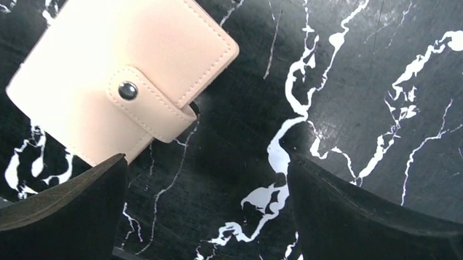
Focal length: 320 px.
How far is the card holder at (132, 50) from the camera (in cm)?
16.0
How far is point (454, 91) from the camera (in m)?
0.156
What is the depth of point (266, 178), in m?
0.183
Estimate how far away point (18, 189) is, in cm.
20.6
